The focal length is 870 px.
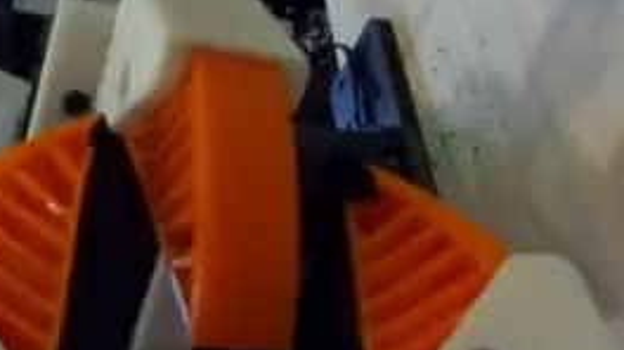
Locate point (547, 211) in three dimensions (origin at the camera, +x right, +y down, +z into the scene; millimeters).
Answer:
(86, 13, 339)

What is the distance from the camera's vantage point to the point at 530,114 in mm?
353

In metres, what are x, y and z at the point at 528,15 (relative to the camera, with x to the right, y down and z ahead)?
(0.086, -0.065, 0.358)

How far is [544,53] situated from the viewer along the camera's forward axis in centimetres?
34.6

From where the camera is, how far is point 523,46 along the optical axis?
1.181ft

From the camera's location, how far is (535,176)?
0.347 m

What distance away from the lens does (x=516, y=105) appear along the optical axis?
363 mm

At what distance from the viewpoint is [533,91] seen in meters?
0.353

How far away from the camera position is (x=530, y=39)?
0.357 metres

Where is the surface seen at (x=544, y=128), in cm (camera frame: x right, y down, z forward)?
(8.7, -1.8, 34.2)

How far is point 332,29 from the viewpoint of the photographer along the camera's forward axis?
22.57 inches

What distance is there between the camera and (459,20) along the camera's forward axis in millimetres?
413
